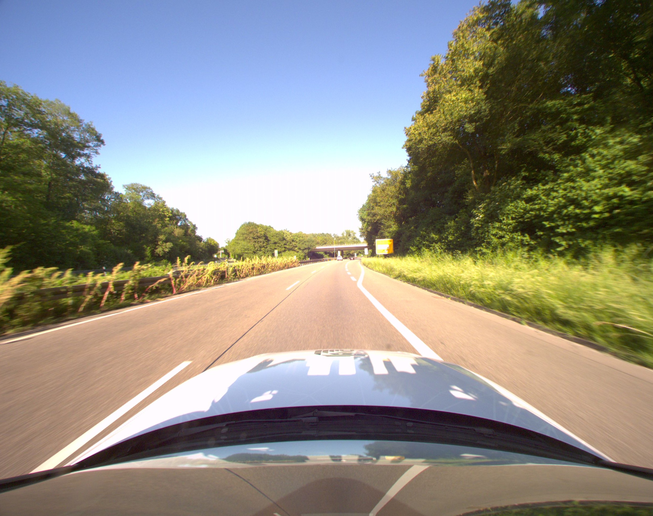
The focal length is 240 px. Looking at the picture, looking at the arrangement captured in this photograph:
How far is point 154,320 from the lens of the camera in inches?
214

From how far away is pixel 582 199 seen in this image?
8.10 m

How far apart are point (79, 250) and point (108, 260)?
466 centimetres

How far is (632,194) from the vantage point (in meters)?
6.79

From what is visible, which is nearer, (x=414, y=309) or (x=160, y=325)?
(x=160, y=325)

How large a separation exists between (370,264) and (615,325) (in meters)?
29.4

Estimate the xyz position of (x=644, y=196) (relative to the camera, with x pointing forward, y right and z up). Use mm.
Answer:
(6655, 8545, 1608)

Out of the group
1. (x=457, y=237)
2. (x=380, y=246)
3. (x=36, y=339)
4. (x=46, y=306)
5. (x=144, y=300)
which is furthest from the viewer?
(x=380, y=246)

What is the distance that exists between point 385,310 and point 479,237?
11324mm

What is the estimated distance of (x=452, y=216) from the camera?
20.2 meters

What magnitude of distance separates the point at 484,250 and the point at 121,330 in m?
15.1

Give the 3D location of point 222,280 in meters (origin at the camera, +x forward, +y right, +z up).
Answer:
(13.98, -6.23, -1.34)

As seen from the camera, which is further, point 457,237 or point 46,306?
point 457,237

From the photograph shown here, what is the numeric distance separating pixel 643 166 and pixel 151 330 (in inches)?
506

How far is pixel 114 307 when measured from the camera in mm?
6713

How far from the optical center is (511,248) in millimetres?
11400

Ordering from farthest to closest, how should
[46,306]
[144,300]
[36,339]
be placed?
[144,300] > [46,306] > [36,339]

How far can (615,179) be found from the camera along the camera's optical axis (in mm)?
7543

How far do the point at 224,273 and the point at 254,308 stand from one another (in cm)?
1044

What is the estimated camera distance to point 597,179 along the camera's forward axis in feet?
26.6

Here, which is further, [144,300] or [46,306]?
[144,300]

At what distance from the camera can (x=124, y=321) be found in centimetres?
536

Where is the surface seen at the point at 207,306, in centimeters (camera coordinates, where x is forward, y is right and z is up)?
(697, -351, -141)
